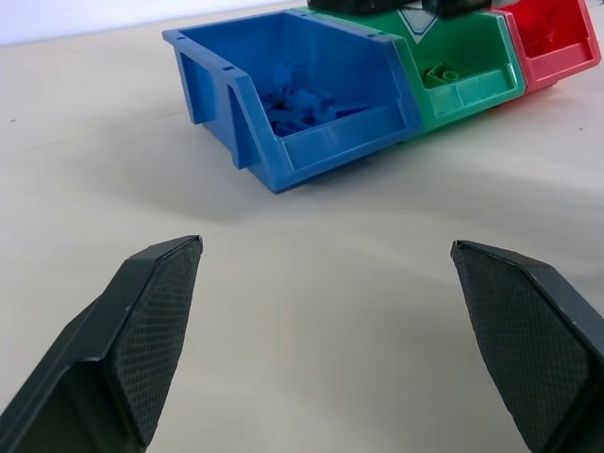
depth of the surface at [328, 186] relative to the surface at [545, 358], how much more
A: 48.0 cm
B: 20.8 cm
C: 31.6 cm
B
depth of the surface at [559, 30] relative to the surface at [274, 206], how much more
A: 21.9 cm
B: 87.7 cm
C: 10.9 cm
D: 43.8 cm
C
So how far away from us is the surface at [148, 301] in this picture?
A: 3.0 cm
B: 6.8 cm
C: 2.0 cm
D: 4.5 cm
B
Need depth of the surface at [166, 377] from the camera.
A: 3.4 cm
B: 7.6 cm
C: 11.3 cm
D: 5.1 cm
B
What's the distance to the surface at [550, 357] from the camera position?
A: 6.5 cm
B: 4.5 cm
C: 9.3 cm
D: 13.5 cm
A
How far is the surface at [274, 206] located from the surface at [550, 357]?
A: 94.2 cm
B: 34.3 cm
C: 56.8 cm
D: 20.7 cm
D
